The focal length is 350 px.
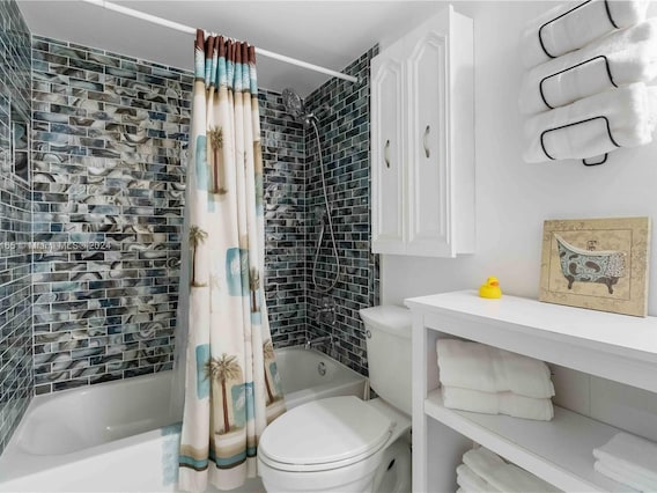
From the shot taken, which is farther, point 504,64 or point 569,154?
point 504,64

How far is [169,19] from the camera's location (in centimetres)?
178

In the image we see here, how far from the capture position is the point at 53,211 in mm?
1939

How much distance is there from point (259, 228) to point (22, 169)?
1248 millimetres

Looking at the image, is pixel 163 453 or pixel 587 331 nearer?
pixel 587 331

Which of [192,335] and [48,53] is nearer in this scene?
[192,335]

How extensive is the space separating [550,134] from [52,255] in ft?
7.75

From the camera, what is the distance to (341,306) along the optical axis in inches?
89.1

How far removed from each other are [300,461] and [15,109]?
1919mm

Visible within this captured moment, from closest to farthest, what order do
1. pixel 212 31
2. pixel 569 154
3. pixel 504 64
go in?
pixel 569 154, pixel 504 64, pixel 212 31

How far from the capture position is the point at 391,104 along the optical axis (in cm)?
163

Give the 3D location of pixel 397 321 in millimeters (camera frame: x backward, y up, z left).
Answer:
(-1559, -329, -305)

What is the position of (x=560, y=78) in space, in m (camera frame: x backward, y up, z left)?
(-1.01, 0.48, -0.67)

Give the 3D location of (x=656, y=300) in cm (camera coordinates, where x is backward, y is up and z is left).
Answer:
(-94, -15, -89)

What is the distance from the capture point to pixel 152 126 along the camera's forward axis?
217 centimetres

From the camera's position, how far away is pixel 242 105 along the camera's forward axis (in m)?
1.62

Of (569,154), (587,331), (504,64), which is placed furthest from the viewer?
(504,64)

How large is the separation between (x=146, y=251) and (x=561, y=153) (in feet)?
7.01

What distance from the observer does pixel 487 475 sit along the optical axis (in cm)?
114

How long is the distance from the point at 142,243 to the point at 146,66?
1072 mm

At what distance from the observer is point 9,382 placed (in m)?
1.50

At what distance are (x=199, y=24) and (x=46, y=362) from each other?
6.42 feet

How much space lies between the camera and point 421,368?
4.03 feet
